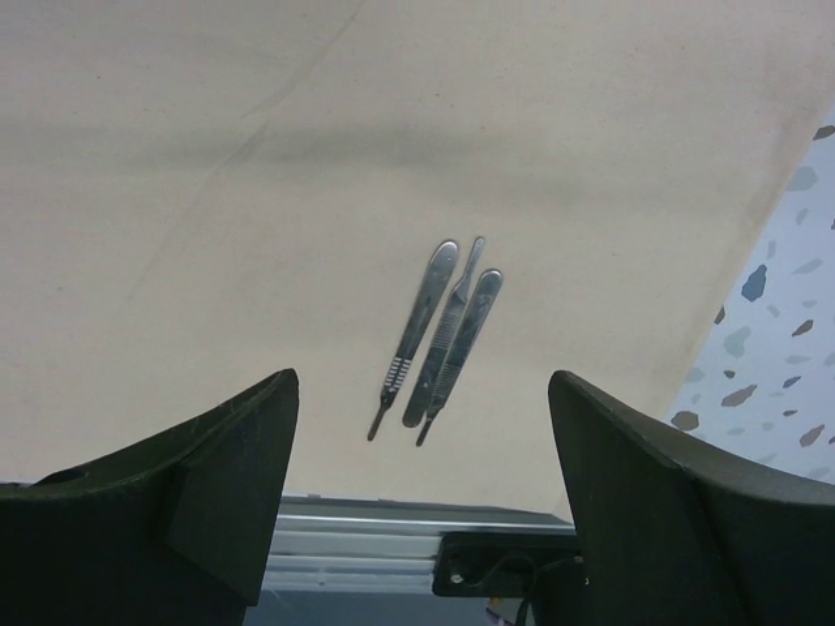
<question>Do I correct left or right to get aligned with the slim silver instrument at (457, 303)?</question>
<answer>Right</answer>
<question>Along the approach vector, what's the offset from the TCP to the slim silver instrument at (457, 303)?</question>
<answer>92 millimeters</answer>
